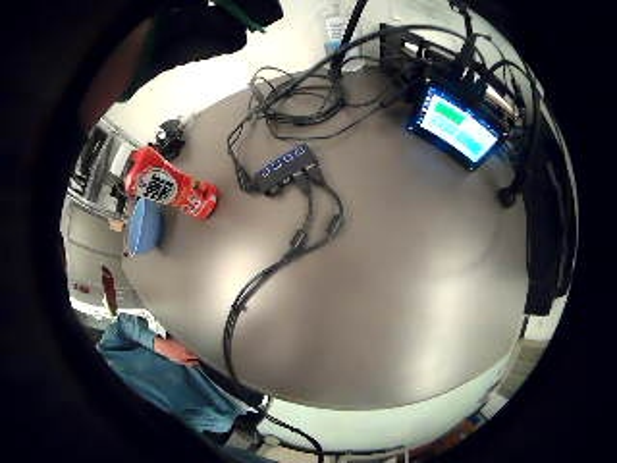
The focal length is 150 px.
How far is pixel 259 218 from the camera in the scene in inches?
7.89

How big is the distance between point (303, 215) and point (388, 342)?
0.621ft

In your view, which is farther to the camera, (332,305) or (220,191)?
(220,191)

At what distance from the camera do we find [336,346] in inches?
5.34

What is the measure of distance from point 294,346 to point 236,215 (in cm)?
20.3

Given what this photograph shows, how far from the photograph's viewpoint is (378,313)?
0.136 meters

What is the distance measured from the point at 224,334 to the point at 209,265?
0.113 meters

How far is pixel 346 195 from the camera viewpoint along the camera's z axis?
18.0 cm

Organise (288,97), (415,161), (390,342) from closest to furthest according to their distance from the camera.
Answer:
(390,342)
(415,161)
(288,97)

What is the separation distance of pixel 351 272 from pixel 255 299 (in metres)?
0.129

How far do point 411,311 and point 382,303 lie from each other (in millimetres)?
38

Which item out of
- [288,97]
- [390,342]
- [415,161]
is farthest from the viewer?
[288,97]

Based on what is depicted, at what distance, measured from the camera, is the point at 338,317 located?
145 millimetres

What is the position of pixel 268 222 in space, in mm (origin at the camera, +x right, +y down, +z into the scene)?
(-61, 0, 196)

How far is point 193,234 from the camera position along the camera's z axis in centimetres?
22.2

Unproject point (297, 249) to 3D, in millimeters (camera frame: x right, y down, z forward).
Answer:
(-18, 31, 168)

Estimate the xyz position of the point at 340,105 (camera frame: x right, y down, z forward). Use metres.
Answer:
(0.049, -0.212, 0.213)

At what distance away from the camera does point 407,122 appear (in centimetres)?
18.9

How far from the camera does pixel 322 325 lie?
0.146 m

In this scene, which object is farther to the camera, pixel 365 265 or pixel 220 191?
pixel 220 191

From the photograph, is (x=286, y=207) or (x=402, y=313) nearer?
(x=402, y=313)

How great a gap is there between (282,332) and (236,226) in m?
0.163

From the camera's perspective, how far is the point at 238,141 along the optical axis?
0.844ft
